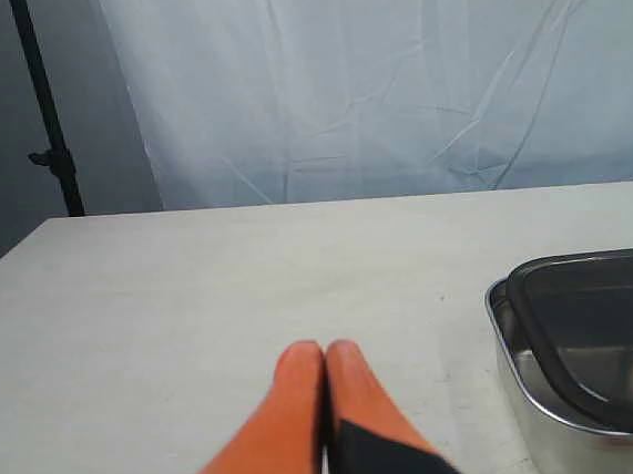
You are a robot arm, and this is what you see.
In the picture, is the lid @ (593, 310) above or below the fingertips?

In the picture, the lid @ (593, 310) is above the fingertips.

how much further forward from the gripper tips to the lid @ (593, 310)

About 25.6 centimetres along the axis.

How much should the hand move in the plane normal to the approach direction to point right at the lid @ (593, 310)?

You'd move 19.9 centimetres right and 11.8 centimetres down.

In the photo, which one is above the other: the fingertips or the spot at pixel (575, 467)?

The fingertips appear above the spot at pixel (575, 467) in the photo.

